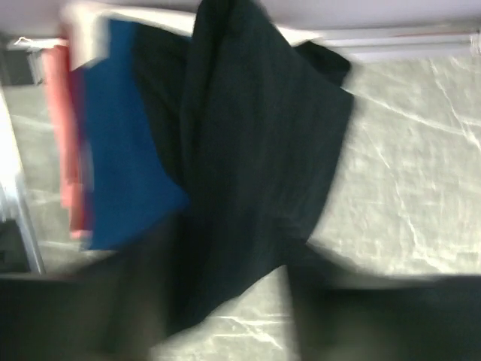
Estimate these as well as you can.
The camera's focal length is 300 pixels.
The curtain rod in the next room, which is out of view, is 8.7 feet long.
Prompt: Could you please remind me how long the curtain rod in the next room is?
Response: It's 8.7 feet long.

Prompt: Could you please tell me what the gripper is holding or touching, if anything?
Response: It appears to be touching or holding a piece of black fabric, though the blur makes it hard to be certain.

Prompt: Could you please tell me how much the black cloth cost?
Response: Sorry, I can't tell its price from a photo.

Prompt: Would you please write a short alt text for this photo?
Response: Dark cloth above a marbled grey surface

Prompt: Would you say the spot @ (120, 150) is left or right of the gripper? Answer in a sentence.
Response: Aligning the TCP with the spot @ (120, 150) requires a shift to the left.

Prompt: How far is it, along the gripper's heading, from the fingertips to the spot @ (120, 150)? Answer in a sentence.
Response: For the fingertips to be even with the spot @ (120, 150), the arm must advance 9.4 centimeters.

